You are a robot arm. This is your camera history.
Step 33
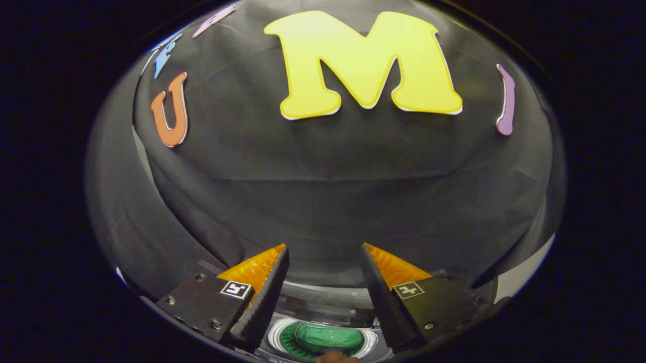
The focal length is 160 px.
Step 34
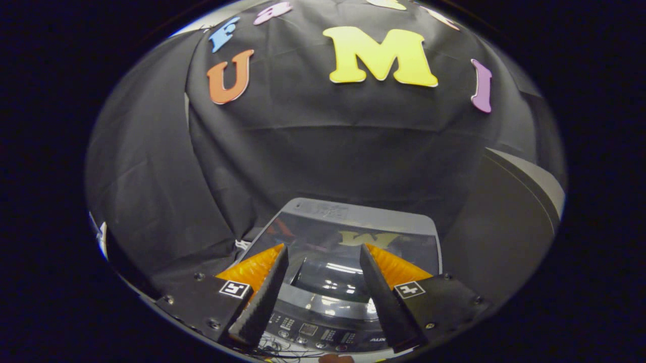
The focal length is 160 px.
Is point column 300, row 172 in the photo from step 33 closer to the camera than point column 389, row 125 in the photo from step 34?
yes

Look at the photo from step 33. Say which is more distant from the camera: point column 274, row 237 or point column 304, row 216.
point column 274, row 237

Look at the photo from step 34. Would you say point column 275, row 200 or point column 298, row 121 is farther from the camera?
point column 275, row 200

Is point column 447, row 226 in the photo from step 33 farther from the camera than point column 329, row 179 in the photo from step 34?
no

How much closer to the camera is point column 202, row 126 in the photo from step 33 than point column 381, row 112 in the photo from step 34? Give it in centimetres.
12.2 centimeters

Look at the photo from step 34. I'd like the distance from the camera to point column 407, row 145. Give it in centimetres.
approximately 50.0 centimeters

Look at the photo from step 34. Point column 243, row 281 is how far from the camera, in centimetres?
approximately 7.8 centimeters

